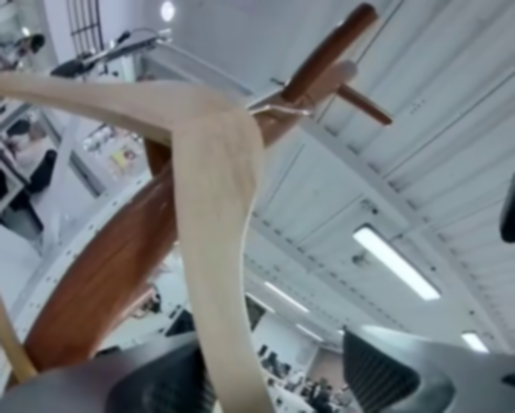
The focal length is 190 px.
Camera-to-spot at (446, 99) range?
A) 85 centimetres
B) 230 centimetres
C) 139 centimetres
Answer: A) 85 centimetres
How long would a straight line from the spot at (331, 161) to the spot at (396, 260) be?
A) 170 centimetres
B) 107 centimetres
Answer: B) 107 centimetres
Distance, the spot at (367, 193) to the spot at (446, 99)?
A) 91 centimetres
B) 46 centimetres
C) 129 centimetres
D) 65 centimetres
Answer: A) 91 centimetres
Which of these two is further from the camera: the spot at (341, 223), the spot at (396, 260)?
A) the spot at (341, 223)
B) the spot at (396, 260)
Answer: A) the spot at (341, 223)
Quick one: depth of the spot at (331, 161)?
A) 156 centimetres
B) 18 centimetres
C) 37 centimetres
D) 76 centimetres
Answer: A) 156 centimetres
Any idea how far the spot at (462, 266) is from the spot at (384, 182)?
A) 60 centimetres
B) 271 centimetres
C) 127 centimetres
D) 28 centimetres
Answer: C) 127 centimetres
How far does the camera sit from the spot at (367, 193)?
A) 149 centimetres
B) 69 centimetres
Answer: A) 149 centimetres
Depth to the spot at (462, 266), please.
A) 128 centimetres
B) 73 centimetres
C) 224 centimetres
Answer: A) 128 centimetres
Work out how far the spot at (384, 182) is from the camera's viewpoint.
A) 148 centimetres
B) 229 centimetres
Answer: A) 148 centimetres
